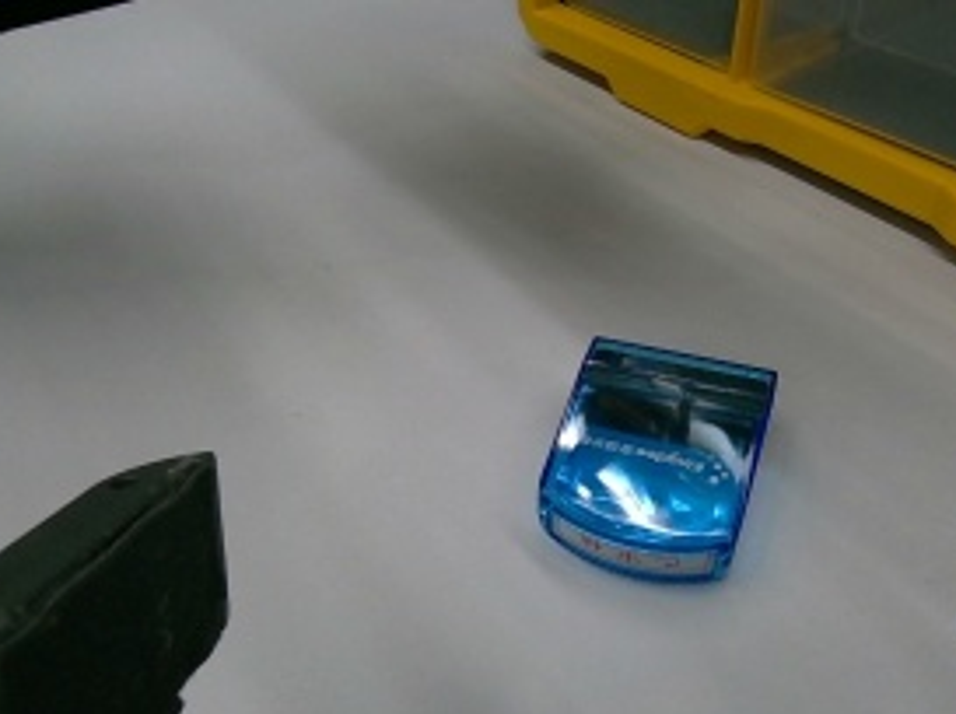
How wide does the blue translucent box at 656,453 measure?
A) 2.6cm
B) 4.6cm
B

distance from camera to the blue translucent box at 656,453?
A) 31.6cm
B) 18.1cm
B

